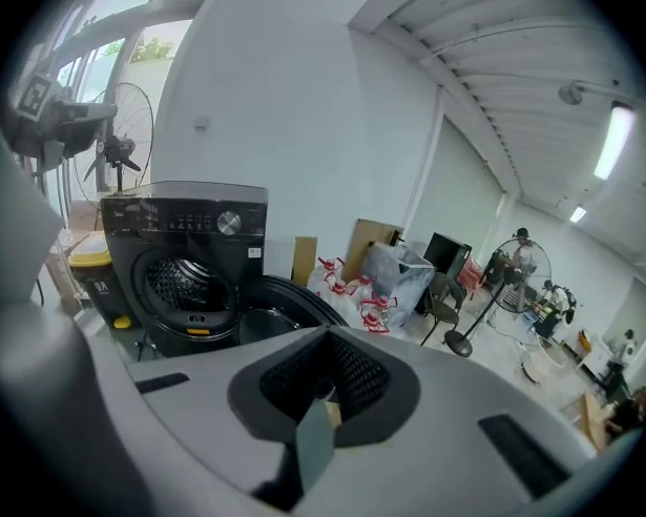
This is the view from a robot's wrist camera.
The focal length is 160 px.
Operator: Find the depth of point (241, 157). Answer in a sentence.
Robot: The depth is 0.96 m.
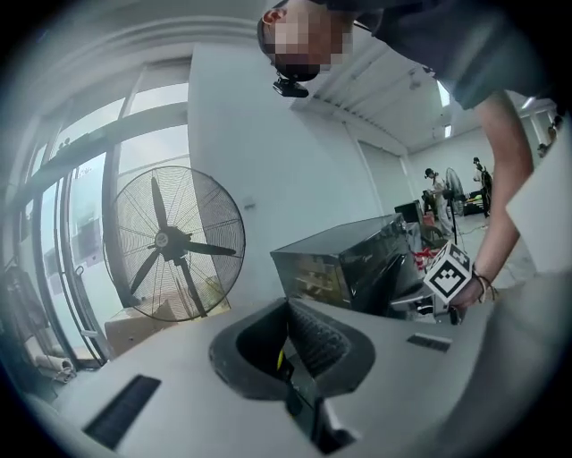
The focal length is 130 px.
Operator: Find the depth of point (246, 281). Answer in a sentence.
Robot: The depth is 1.00 m.
